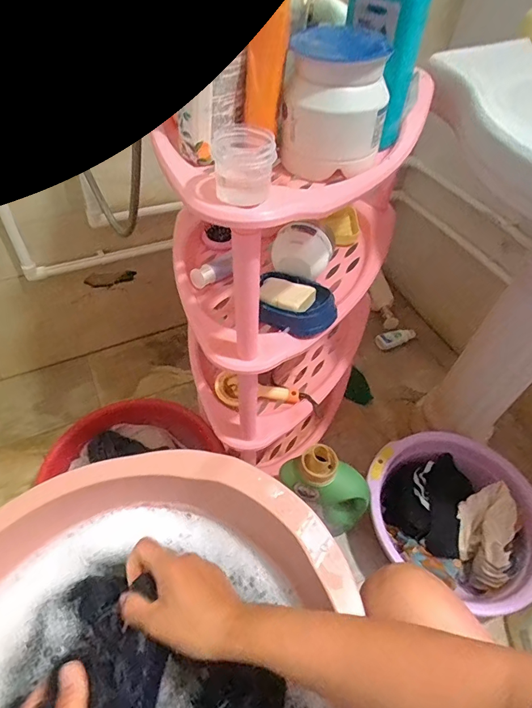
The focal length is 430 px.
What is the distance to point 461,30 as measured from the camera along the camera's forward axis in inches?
34.83

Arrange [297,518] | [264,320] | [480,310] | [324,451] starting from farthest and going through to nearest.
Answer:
[480,310], [324,451], [264,320], [297,518]

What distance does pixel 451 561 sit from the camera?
790 mm

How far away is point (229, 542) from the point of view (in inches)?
19.97

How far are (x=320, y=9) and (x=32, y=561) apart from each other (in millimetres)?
706

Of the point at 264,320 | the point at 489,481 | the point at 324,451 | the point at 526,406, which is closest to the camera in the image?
the point at 264,320

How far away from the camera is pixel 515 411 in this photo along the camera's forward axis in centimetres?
104.9

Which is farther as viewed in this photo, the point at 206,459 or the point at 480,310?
the point at 480,310

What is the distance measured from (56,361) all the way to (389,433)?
86.9cm

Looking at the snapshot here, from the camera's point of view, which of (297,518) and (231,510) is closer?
(297,518)

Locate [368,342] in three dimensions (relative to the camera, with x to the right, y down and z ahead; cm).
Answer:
(29.0, -3.3, 119.9)

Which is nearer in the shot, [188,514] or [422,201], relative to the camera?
[188,514]

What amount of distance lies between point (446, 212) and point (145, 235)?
2.366 feet

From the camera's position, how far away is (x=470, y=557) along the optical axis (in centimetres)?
80.7

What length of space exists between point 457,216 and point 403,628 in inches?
37.08

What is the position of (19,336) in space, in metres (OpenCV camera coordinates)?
(-0.587, -0.042, 1.011)

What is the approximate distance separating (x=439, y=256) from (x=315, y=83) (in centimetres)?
85.4

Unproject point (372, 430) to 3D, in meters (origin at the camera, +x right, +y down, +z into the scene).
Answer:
(0.265, 0.190, 1.060)

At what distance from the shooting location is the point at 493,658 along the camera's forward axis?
0.965 ft

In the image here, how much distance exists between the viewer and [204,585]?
15.64 inches

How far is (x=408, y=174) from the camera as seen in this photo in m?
1.105

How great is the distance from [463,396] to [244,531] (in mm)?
662

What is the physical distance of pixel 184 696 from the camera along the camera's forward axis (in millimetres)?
412
